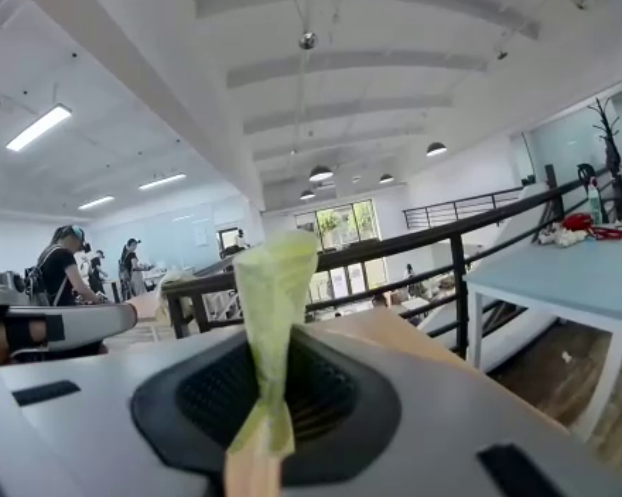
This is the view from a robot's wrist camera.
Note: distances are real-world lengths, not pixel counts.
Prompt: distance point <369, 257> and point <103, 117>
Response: 4.45 m

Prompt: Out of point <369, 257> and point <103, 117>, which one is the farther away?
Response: Point <103, 117>

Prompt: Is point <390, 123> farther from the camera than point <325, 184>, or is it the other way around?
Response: Point <325, 184>

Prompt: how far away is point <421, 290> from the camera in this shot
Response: 7.47 m

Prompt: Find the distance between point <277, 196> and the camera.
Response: 7.01 m

